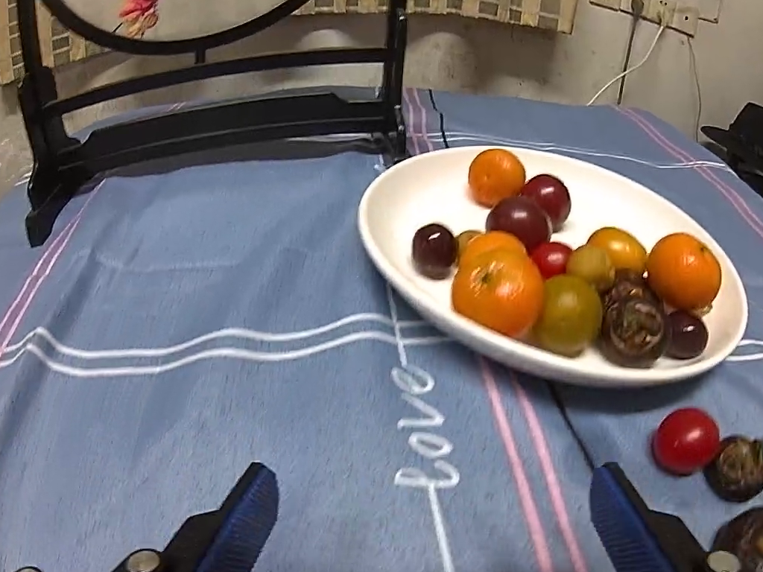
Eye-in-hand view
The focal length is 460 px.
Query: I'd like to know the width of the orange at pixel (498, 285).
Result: 0.041 m
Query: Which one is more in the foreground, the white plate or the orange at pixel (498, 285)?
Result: the orange
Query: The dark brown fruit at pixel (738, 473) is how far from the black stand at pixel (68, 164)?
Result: 0.560 m
